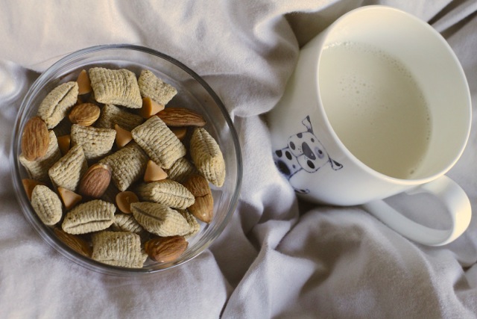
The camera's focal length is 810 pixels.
distance from camera to the cereal piece located at (x=165, y=193) (cm): 38.6
distance from camera to the glass bowl located at (x=185, y=98) (cm): 43.0
distance from camera to the almond with brown skin located at (x=200, y=198) (cm): 40.6
distance from camera to the snack mix in bowl located at (x=124, y=159) (cm): 39.2
distance from camera to the white ceramic mug (cm): 42.8
distance from camera to the spot at pixel (x=75, y=153) (cm): 38.1
the spot at pixel (x=119, y=92) distance from lens (cm): 38.9
camera range to the spot at pixel (x=378, y=29) (cm): 42.2
